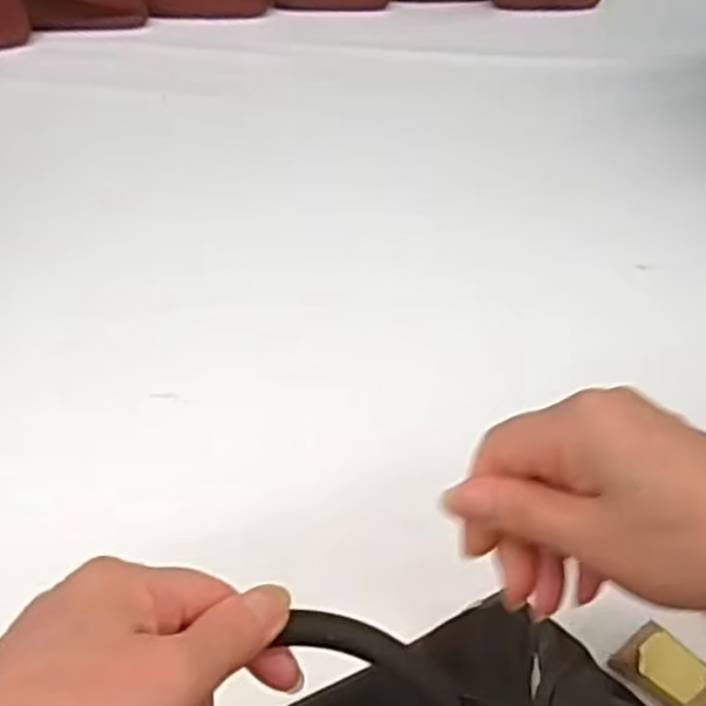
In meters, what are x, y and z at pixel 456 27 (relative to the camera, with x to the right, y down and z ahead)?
(0.116, -0.338, 0.959)

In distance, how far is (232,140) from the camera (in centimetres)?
90.6

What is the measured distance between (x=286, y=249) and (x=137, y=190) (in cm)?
14.5

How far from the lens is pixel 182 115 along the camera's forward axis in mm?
908

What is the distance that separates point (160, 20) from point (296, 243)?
0.289 m

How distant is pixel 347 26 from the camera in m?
0.972

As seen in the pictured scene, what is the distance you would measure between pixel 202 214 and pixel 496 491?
62.7cm

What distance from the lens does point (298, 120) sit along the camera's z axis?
3.026 ft

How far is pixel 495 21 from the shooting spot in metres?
0.961

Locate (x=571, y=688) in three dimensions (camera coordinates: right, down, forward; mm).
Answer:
(74, 115, 273)

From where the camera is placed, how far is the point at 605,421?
26.1cm

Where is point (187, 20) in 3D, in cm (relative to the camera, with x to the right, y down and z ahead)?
(-15.8, -32.8, 96.1)

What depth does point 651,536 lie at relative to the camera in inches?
9.60

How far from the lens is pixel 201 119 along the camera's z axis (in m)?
0.911

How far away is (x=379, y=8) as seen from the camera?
939 mm

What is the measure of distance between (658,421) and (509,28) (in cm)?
77.6
